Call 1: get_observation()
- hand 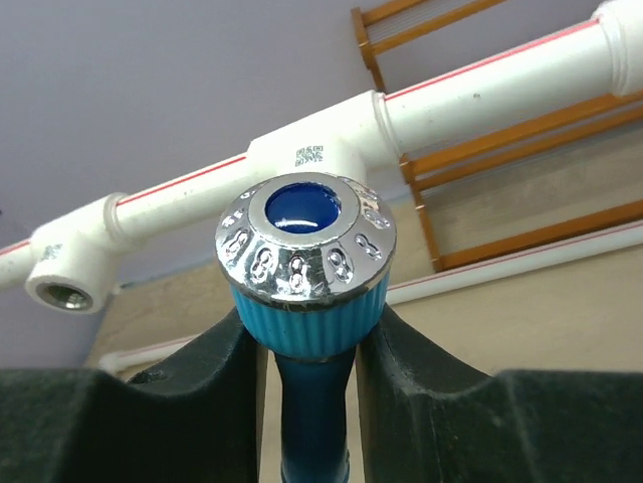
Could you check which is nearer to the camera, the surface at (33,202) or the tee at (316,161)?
The tee at (316,161)
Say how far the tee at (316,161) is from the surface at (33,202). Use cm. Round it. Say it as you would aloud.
Seventy-eight centimetres
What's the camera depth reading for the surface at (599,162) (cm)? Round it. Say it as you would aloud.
Sixty centimetres
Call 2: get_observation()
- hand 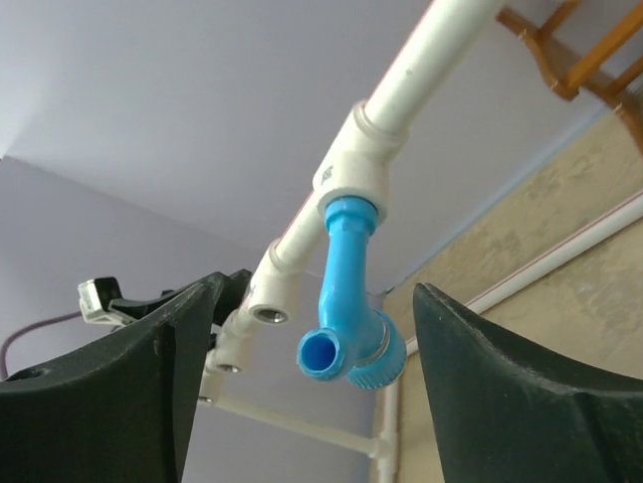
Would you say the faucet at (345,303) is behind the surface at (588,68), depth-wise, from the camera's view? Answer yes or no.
No
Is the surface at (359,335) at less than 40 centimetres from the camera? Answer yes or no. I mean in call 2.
Yes
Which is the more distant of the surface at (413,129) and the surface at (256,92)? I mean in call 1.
The surface at (256,92)
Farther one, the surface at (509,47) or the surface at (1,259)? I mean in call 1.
The surface at (509,47)
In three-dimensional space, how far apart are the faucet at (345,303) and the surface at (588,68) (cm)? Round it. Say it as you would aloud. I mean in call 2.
Forty-two centimetres
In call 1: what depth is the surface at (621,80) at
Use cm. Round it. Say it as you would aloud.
Fifteen centimetres
